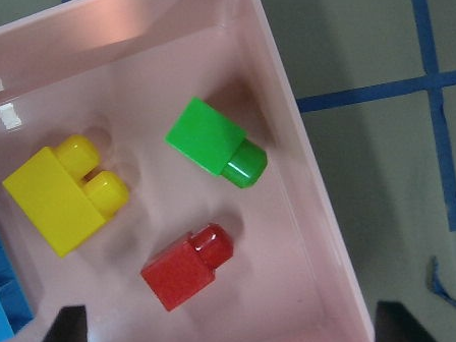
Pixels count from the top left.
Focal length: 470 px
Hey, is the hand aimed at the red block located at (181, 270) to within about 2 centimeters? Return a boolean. False
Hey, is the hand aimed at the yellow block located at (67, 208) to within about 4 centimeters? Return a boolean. False
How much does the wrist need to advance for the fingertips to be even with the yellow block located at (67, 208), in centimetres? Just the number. 14.0
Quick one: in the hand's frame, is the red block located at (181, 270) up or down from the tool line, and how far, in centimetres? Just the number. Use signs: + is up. -3.8
